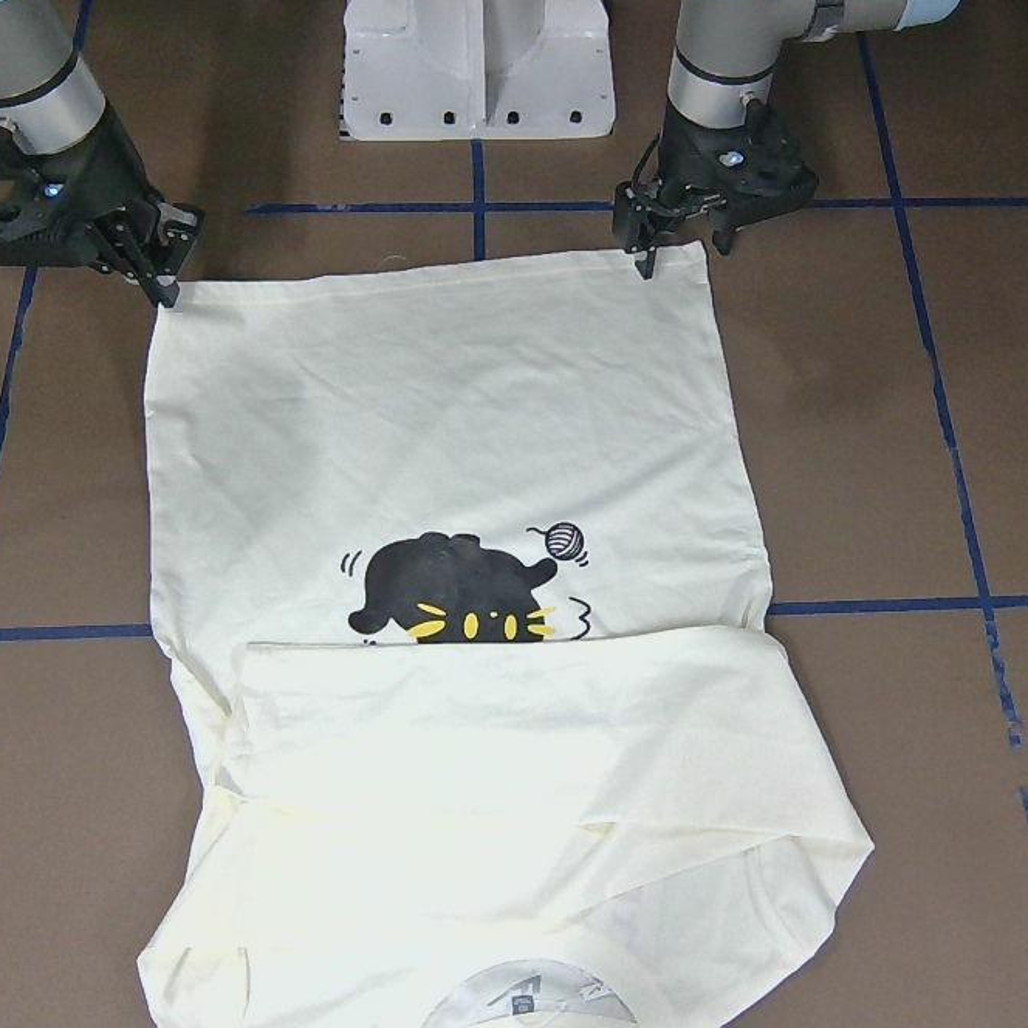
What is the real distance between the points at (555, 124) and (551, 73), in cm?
6.5
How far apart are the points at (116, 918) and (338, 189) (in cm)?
64.2
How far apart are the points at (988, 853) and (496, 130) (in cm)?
75.5
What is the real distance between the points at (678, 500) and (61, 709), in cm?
49.9
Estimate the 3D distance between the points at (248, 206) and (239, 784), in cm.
52.7
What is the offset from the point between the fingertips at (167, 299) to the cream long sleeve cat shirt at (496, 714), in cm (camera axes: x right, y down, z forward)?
27.1, 32.2, -7.0
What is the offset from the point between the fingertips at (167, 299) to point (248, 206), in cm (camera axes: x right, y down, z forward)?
3.1, -10.6, 12.0
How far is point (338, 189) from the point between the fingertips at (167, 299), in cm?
21.7
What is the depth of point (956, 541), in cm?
88.2
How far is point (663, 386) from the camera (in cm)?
92.4
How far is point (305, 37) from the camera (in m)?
1.077
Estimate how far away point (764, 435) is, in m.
0.916
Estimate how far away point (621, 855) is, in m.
0.752
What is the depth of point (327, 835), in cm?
75.8
